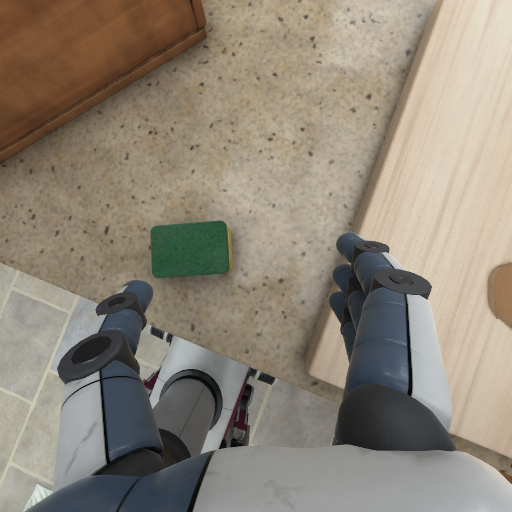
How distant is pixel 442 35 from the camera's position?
9.27 inches

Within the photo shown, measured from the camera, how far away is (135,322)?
0.099 metres

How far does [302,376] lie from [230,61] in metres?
0.448

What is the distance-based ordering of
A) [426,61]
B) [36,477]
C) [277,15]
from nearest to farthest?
[426,61] → [277,15] → [36,477]

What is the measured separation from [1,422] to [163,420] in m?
1.696

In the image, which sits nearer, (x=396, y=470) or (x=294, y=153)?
(x=396, y=470)

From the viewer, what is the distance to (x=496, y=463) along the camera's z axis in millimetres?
233

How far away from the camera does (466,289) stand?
0.218 m

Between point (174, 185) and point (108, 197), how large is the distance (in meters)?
0.097

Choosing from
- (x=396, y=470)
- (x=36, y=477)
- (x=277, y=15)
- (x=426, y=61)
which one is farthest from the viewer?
(x=36, y=477)

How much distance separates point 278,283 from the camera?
0.845ft

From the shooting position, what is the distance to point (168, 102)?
0.279 meters

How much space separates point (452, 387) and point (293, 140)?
1.151ft

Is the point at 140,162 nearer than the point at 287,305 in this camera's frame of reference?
No

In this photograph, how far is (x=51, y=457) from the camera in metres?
1.161

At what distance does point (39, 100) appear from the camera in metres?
0.248

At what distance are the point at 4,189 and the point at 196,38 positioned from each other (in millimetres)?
355

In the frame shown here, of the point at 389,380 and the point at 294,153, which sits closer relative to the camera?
the point at 389,380

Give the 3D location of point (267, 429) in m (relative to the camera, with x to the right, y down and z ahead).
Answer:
(0.066, 1.000, 1.113)

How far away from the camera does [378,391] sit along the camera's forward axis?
38mm

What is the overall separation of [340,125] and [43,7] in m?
0.341

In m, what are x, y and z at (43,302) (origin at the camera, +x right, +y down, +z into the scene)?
(-1.342, 0.294, 1.219)

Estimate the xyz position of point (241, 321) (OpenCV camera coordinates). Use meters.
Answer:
(-0.019, 0.087, 0.257)
